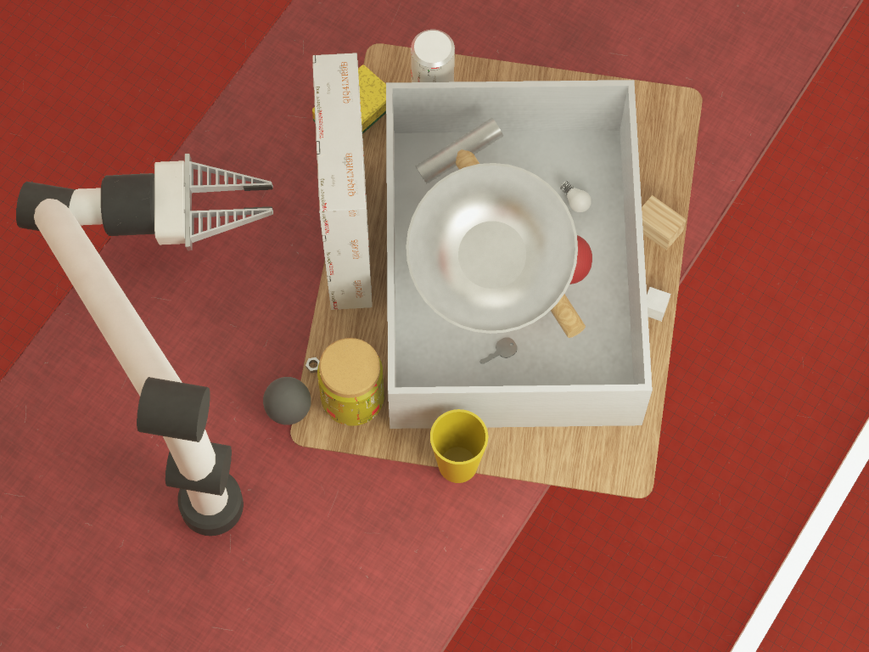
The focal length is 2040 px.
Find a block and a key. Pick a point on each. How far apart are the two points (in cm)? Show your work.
Block: at (661, 222), depth ≈ 249.5 cm
Key: at (502, 350), depth ≈ 246.2 cm
Offset across the image ≈ 24.9 cm
Depth offset = 249.5 - 246.2 = 3.3 cm
Total distance = √(offset across the image² + depth offset²) = √(24.9² + 3.3²) = 25.1 cm
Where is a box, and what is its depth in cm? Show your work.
Pixel: (342, 180)
Edge pixels: (318, 182), (364, 180)
Span in pixels = √((364 - 318)² + (182 - 180)²) = 46 px
Actual span ≈ 5.0 cm
Depth = focal length × actual span / span in pixels = 2040 × 5.0 / 46 = 221.7 cm
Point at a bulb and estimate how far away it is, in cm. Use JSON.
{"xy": [576, 197], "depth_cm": 251.2}
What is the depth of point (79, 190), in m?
2.452
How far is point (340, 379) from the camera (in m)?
2.339
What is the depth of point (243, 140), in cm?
257.7
